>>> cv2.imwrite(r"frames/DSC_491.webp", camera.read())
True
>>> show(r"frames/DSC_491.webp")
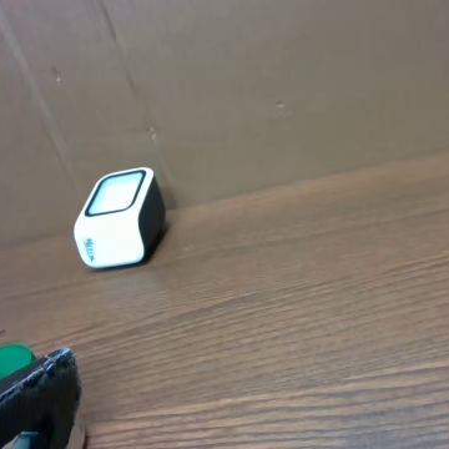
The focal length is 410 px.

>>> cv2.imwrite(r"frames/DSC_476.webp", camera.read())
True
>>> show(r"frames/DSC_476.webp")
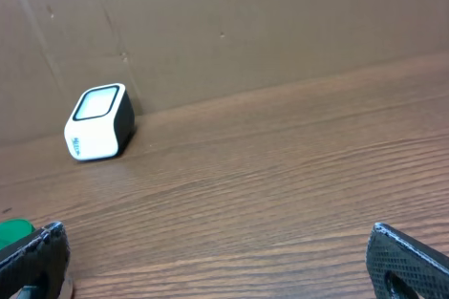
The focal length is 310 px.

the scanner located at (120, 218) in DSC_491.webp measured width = 12 cm
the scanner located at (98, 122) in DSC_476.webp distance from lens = 49 cm
